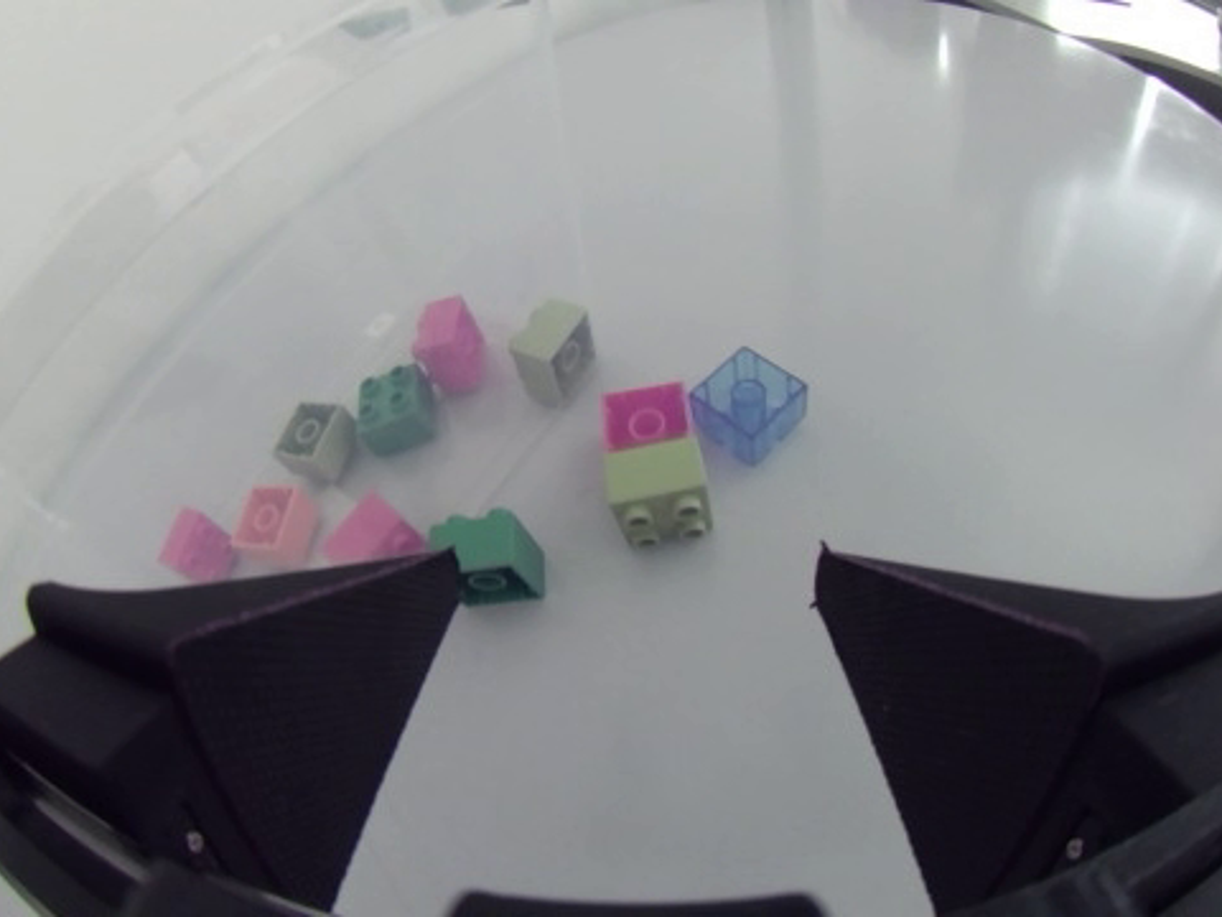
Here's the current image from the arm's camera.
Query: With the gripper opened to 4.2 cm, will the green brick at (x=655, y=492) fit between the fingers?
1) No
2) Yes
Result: 2)
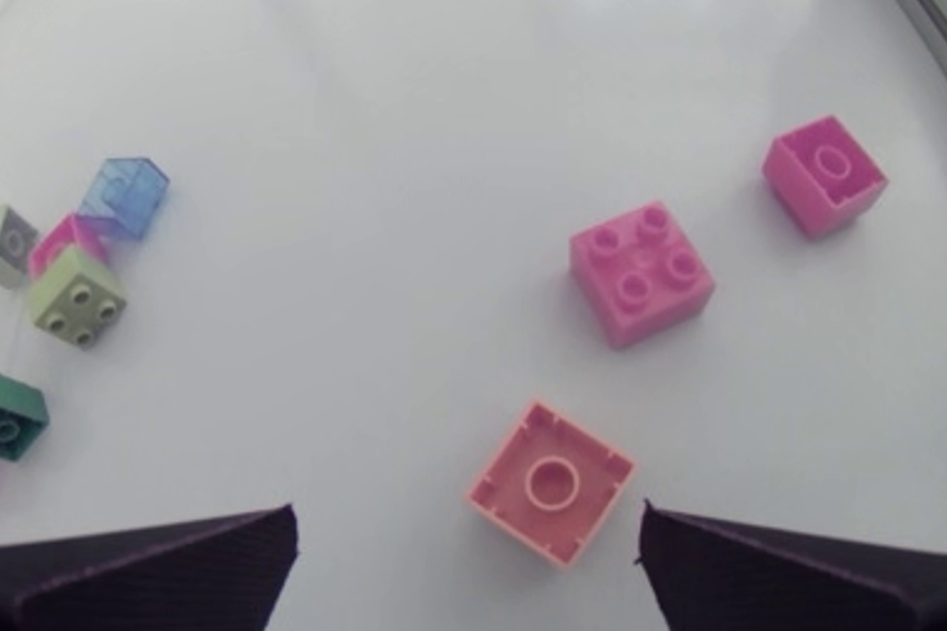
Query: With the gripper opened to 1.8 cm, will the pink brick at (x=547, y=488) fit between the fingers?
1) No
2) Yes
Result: 1)
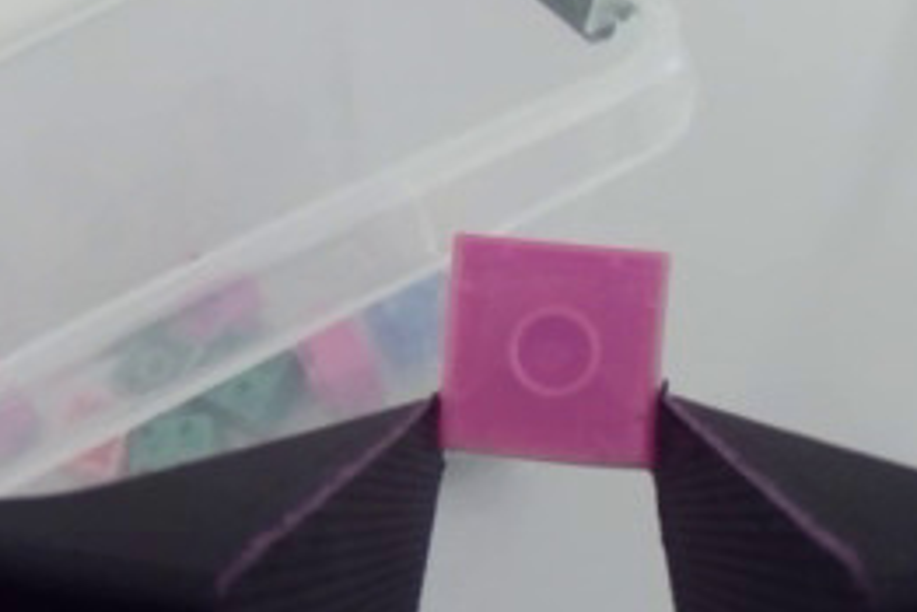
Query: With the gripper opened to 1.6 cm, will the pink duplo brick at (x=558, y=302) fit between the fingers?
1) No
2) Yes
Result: 1)
